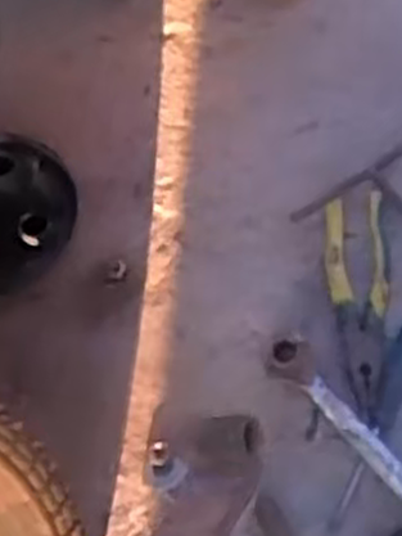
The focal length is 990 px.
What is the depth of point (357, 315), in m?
0.828
